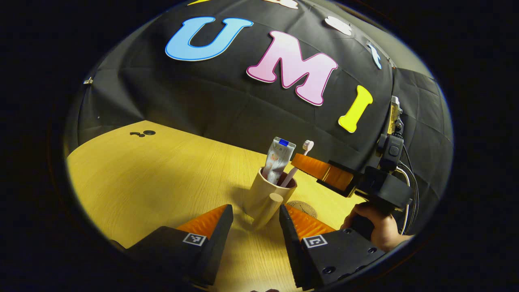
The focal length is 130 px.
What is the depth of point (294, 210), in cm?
12.2
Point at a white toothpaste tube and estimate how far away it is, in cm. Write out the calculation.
Pixel: (282, 148)
Opposite edges: (267, 156), (286, 165)
Size in the image = sqrt((286 - 267)^2 + (165 - 156)^2) = 21 px
Physical size: about 3.7 cm
Distance from the camera = focal length * physical size / size in the image = 130 * 3.7 / 21 = 22.9 cm
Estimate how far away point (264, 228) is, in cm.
19.9
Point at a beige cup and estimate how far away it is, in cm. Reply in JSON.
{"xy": [262, 187], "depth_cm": 19.4}
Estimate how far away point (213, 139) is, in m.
0.531
